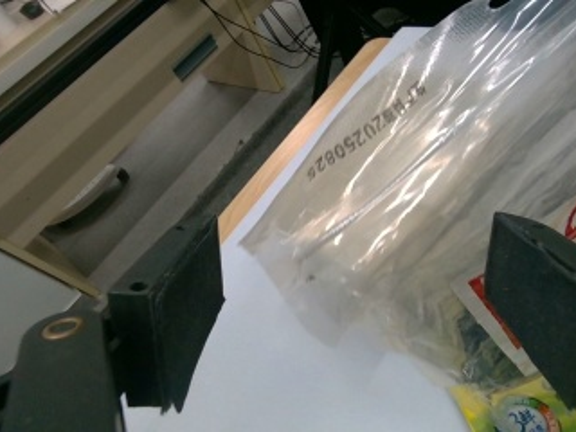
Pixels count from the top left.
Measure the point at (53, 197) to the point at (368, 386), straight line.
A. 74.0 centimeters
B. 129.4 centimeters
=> B. 129.4 centimeters
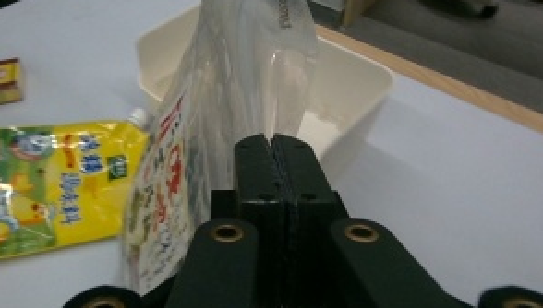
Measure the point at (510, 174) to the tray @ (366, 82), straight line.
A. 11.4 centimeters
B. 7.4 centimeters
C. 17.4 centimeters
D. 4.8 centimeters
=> C. 17.4 centimeters
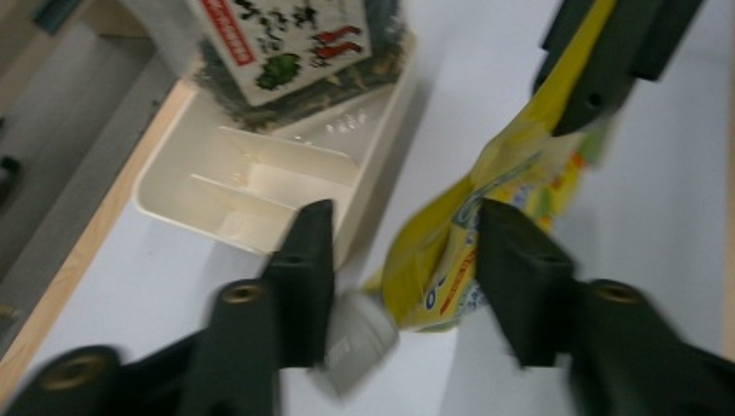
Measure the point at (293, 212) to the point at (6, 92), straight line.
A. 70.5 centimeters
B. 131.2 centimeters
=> B. 131.2 centimeters
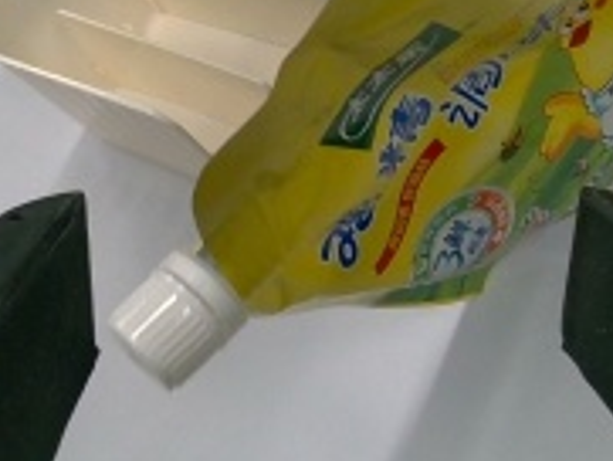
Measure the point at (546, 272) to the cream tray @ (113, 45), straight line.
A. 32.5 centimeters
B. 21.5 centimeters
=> B. 21.5 centimeters
